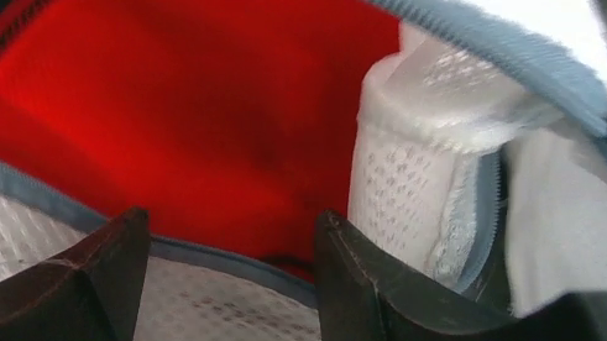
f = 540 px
Prompt: How far left or right of the fingertips is the bag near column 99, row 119? Roughly is fine. Tell me briefly.
Response: Probably 4cm left.

Prompt: Tell me whether the jaws would still fall short of the bag once pushed 2.1cm along their axis.
Response: yes

